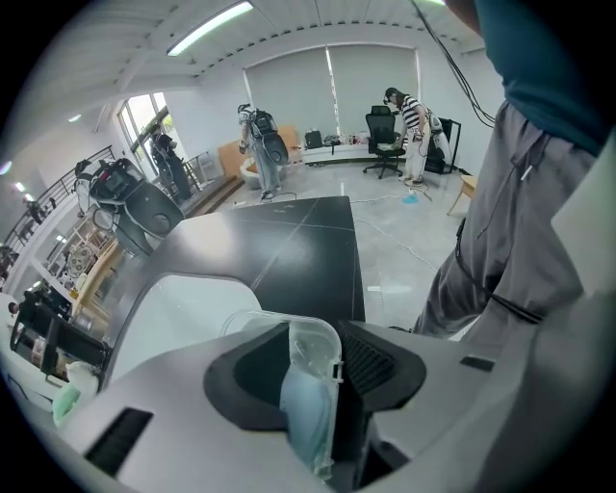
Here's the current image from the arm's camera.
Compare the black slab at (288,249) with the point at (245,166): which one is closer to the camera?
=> the black slab at (288,249)
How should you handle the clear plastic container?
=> I should grip it gently, since thin clear plastic could crack or bend if squeezed hard.
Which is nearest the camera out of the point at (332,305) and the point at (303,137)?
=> the point at (332,305)
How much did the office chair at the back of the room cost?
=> I can't tell its price from the photo.
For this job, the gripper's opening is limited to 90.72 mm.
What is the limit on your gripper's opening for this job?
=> The gripper's opening is limited to 90.72 mm.
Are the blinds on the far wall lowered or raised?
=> The blinds on the far wall are lowered.
